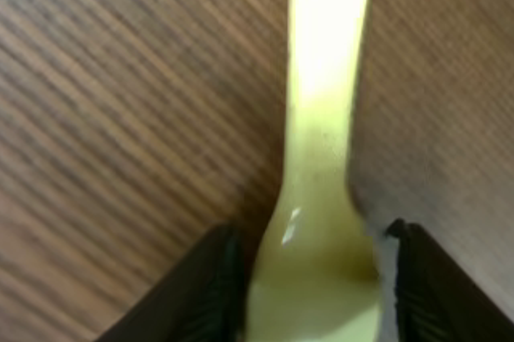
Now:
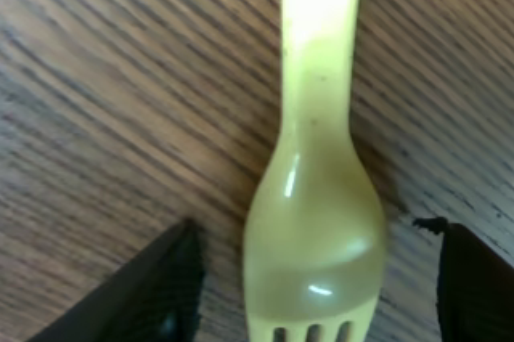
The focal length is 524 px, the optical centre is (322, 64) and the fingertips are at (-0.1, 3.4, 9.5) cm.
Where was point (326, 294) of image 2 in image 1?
out of view
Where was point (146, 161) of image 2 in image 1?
[52, 326]
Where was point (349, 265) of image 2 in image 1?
out of view
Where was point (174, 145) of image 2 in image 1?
[83, 309]
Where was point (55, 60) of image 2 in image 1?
out of view
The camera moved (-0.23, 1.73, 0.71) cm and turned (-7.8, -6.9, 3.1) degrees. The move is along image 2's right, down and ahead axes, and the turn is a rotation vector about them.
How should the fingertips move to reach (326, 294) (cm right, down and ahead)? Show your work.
Same point in image 1: out of view, so can't triangulate
Estimated depth ≈ 9.7 cm
Right of the camera = (x − centre x) × depth / focal length = (326 − 322) × 9.7 / 524 = 0.1 cm
Down from the camera = (y − centre y) × depth / focal length = (294 − 64) × 9.7 / 524 = 4.3 cm
Offset = (right, down, depth) − fingertips = (0.1, 4.3, 9.7) − (-0.1, 3.4, 9.5) = (0.2, 0.9, 0.2) cm
Would closing now pinch that exact spot? yes
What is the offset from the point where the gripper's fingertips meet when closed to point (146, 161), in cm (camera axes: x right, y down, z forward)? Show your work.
Same point in image 1: (52, 326)
Lens distortion: small
Without the rotation = (52, 326) rotated by (7.8, 6.9, -3.1) degrees = (151, 243)
Shift in y = 243 − 161 = 82 px
Pixels from centre = 243 − 64 = 179 px
Depth = (focal length × move down − pixels from centre × move ahead) / shift = (524 × 1.73 − 179 × 0.71) / 82 = (906.52 − 127.09) / 82 = 779.43 / 82 = 9.5 cm
Right of the camera = (x − centre x) × depth / focal length = (146 − 322) × 9.5 / 524 = -3.2 cm
Down from the camera = (y − centre y) × depth / focal length = (161 − 64) × 9.5 / 524 = 1.8 cm
Offset = (right, down, depth) − fingertips = (-3.2, 1.8, 9.5) − (-0.1, 3.4, 9.5) = (-3.1, -1.6, 0.0) cm
Would closing now pinch that exact spot? maybe
